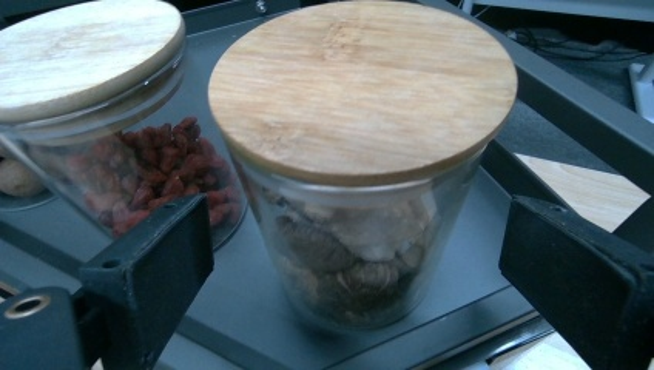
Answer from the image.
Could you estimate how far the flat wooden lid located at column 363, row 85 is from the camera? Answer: 7.1 cm
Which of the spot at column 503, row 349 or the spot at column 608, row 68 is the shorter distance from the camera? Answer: the spot at column 503, row 349
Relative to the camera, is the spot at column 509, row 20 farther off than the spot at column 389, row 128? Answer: yes
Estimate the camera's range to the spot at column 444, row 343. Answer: 10.0 cm
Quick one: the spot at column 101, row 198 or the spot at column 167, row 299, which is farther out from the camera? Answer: the spot at column 101, row 198
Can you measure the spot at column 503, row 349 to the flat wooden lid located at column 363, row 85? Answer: 10.9 cm
